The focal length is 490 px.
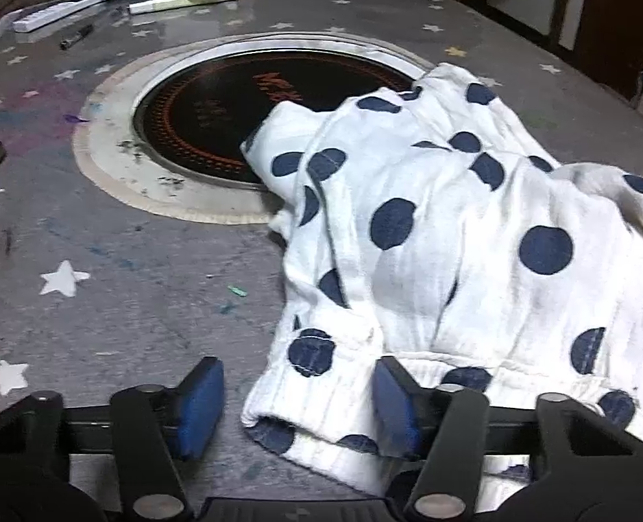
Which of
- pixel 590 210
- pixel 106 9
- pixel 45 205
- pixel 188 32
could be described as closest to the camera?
pixel 590 210

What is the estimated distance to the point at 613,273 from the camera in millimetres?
162

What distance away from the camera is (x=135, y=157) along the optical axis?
29.4cm

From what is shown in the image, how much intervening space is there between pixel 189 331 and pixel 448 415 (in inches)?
5.29

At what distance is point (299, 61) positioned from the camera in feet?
1.378

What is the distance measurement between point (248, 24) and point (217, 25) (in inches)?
1.41

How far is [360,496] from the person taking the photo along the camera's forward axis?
0.149 metres

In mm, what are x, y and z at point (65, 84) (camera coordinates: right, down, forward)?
(-239, -165, 385)

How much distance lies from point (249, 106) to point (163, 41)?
0.643ft

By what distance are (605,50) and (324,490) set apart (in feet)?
8.788

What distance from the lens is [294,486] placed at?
0.497ft

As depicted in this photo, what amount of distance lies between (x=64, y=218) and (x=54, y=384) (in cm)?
11.2

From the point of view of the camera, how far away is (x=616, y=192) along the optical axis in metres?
0.176

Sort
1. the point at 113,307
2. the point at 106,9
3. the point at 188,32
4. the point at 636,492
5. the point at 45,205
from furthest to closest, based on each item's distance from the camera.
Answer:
1. the point at 106,9
2. the point at 188,32
3. the point at 45,205
4. the point at 113,307
5. the point at 636,492

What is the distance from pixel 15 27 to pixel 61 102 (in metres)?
0.348

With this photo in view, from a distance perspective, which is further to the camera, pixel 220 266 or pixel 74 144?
pixel 74 144

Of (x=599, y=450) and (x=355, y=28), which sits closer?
(x=599, y=450)

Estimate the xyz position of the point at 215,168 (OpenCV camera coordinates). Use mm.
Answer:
(-65, -57, 288)

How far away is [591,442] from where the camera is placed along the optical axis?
74 millimetres

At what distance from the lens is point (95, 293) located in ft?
0.686

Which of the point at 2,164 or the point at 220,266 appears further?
the point at 2,164

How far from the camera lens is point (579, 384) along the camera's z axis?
14.6 cm

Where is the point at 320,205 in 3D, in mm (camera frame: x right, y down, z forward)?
(0, -23, 199)
